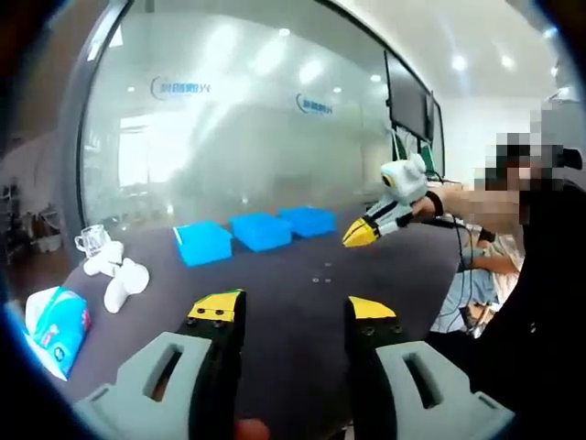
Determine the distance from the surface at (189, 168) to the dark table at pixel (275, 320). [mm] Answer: About 591 millimeters.
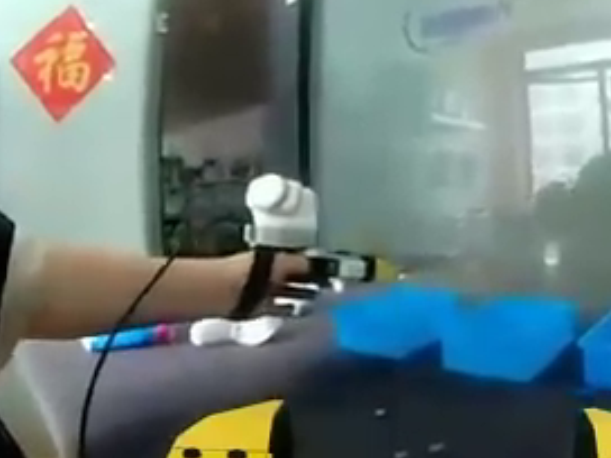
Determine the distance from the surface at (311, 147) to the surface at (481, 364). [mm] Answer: About 745 millimeters.
